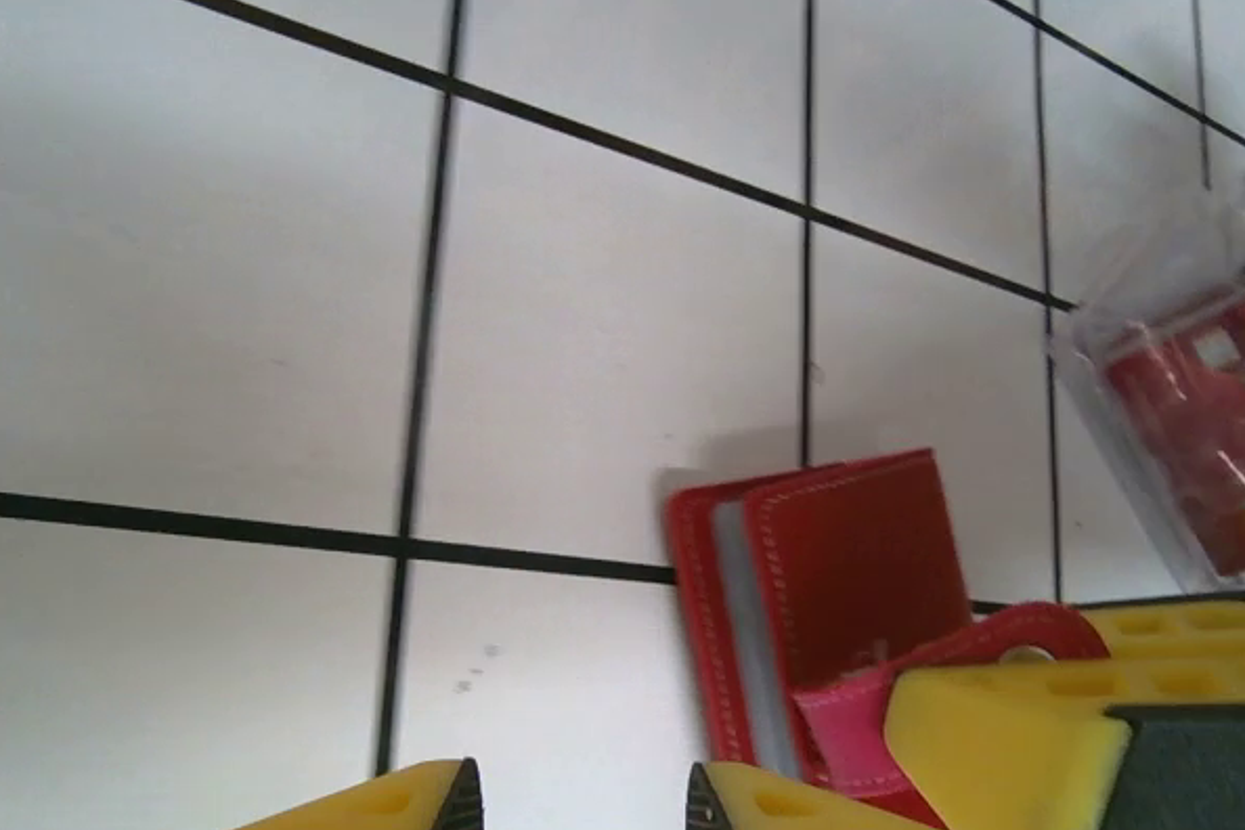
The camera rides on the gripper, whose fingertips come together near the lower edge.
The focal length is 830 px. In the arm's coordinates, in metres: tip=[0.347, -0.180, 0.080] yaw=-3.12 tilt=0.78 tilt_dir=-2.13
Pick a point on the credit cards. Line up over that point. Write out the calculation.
Credit cards: at (1216, 420)
Going straight down, the gripper lands at: (402, 734)
Error right in the image ≈ 0.237 m
Error up in the image ≈ 0.082 m
Image right, in the arm's axes = (cos(yaw), sin(yaw)) = (cos(-3.12), sin(-3.12)) = (-1.000, -0.022)
Image up, in the arm's axes = (-sin(yaw), cos(yaw)) = (0.022, -1.000)
Move = error right × image right + error up × image up = 0.237 × (-1.000, -0.022) + 0.082 × (0.022, -1.000) = (-0.235, -0.087) m
Target = tip + move = (0.347, -0.180) + (-0.235, -0.087) = (0.112, -0.267) m
Distance to move = √((-0.235)² + (-0.087)²) = 0.251 m
Lined up already (within 0.02 m)? 0.251 ≥ 0.02, so no
